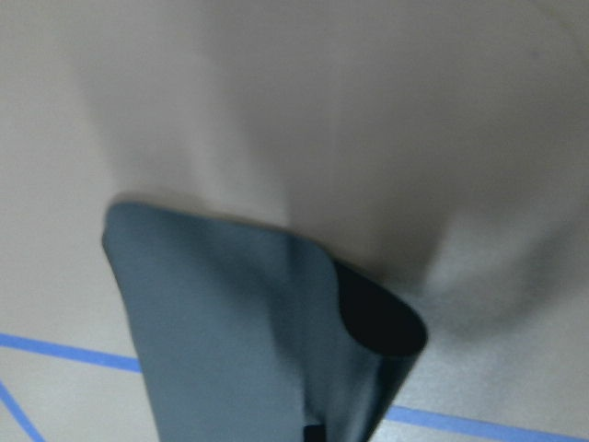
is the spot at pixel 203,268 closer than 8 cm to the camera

No

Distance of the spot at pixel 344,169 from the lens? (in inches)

It's about 4.7 in away.

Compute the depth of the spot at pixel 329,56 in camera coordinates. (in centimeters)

About 10.0 cm from the camera.

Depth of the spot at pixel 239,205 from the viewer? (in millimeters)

136 mm, roughly.

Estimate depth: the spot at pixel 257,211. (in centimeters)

It's roughly 13.6 cm from the lens.

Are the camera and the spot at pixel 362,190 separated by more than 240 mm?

No

